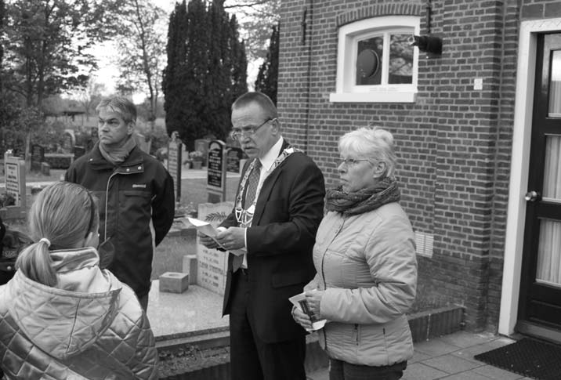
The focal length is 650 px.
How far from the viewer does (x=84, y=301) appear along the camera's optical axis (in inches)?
84.9

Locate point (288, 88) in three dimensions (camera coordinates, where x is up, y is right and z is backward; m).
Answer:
(1.43, 0.12, -9.06)

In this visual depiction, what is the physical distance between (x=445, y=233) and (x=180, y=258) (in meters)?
3.91

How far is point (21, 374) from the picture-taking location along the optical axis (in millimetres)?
2221

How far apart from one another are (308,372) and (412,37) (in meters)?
3.69

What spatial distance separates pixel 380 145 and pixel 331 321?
2.90ft

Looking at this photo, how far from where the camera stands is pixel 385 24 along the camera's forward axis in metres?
7.71

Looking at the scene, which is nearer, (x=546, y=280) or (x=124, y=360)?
(x=124, y=360)

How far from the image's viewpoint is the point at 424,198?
23.7 feet

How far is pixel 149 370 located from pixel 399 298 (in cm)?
114

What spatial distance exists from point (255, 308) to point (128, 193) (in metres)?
1.05

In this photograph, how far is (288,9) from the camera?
29.3 ft

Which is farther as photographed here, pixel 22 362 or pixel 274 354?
pixel 274 354

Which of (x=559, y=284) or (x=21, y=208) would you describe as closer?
(x=559, y=284)

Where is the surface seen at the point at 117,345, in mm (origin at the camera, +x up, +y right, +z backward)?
(-555, -581, -2295)

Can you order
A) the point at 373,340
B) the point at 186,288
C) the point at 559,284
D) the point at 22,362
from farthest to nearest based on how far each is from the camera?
the point at 186,288
the point at 559,284
the point at 373,340
the point at 22,362

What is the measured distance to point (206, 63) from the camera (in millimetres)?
31672

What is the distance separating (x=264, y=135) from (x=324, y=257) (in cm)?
80

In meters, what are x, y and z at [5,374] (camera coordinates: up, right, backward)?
(-0.67, -1.00, -2.33)

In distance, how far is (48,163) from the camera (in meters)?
22.0

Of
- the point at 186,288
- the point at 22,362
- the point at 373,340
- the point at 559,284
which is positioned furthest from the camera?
the point at 186,288

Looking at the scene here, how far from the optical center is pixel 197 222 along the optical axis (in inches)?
135

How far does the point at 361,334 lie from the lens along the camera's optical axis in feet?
9.91
